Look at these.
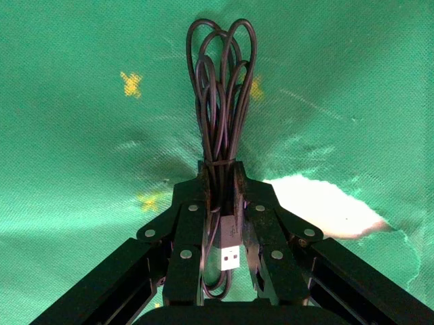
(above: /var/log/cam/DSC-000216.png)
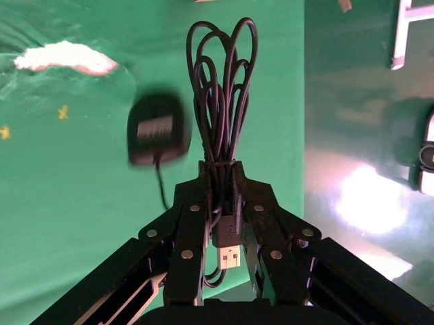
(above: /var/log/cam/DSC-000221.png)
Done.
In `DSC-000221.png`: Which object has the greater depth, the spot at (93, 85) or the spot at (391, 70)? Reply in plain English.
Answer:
The spot at (391, 70) sits farther back.
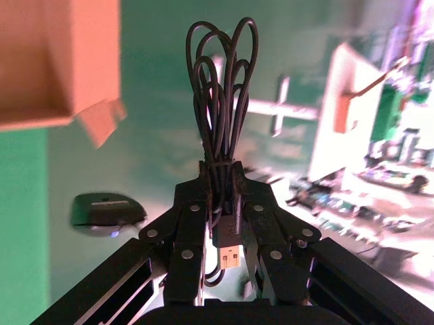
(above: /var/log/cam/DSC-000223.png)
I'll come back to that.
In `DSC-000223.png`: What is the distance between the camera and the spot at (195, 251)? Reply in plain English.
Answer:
It's about 9.0 cm away.
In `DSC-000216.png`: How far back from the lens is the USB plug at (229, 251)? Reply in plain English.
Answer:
Its depth is about 15.2 cm.
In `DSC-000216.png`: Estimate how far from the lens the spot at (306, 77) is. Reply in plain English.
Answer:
Around 16.8 cm.
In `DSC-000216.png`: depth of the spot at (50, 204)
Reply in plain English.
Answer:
Its depth is about 17.5 cm.
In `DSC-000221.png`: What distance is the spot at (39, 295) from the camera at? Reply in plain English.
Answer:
Roughly 37.0 cm.
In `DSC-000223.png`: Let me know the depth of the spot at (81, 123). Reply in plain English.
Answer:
About 35.5 cm.
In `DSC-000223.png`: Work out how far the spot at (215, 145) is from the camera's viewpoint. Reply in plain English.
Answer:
That's 14.7 cm.
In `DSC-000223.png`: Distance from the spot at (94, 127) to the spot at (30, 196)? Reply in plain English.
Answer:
I get 11.1 cm.
